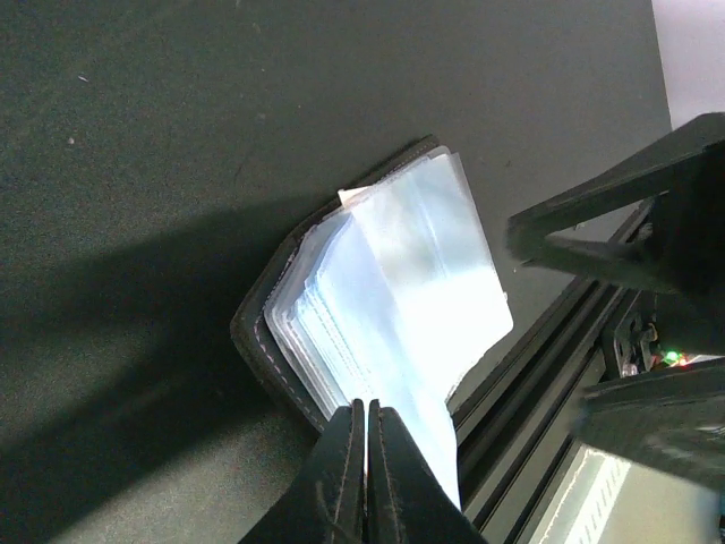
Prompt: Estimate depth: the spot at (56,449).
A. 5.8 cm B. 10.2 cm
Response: B

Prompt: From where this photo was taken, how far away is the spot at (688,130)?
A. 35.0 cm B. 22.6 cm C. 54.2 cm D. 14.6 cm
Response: D

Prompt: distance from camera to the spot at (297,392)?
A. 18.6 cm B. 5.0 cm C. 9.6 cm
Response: C

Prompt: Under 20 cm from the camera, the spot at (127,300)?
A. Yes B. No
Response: A

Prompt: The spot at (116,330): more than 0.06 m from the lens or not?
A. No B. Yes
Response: B

